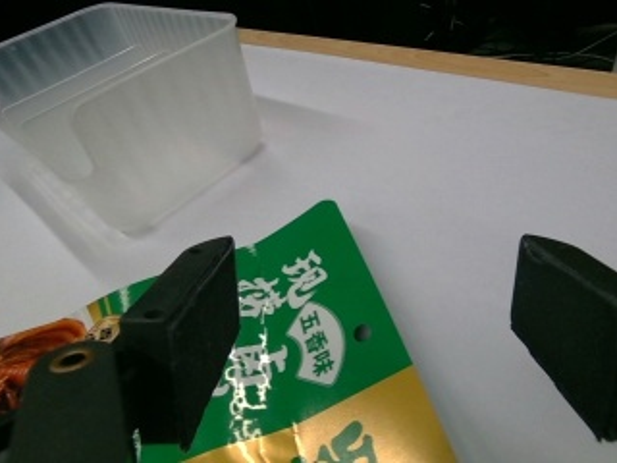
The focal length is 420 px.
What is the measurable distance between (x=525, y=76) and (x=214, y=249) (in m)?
0.35

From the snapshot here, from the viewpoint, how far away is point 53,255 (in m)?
0.30

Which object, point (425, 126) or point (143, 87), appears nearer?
point (143, 87)

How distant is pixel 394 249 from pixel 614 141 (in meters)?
0.15

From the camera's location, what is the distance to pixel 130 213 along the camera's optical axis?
27.1 centimetres

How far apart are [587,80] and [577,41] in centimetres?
169.7

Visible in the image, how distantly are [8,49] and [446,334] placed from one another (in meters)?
0.42

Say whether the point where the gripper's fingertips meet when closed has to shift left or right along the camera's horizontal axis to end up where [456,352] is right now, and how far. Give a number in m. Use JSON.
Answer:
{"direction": "right", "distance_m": 0.045}

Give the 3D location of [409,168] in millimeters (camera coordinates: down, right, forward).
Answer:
(-40, 66, 266)

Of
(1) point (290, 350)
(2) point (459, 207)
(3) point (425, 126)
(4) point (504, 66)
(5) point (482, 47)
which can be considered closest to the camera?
(1) point (290, 350)

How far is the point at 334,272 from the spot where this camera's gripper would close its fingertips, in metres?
0.08

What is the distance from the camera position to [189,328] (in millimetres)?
74

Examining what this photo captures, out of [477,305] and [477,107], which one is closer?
[477,305]

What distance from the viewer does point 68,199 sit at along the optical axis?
34.7cm

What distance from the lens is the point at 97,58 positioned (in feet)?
1.35

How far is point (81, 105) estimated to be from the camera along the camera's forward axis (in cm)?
22.0

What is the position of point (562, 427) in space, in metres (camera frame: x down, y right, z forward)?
(0.070, 0.090, 0.142)

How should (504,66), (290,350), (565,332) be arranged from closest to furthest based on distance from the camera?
1. (565,332)
2. (290,350)
3. (504,66)

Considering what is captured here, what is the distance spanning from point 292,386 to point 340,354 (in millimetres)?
23

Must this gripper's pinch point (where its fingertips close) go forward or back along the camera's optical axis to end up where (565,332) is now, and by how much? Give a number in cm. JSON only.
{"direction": "back", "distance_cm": 3.6}

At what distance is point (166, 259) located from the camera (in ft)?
0.86

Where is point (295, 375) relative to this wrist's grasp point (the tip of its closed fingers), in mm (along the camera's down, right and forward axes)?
(52, -22, 60)

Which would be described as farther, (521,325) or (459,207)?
(459,207)

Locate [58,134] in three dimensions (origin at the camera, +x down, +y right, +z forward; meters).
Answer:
(-0.071, -0.182, 0.319)

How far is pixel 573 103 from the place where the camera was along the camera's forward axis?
27.5 cm

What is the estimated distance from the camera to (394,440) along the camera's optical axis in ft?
0.45

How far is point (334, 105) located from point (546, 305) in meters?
0.29
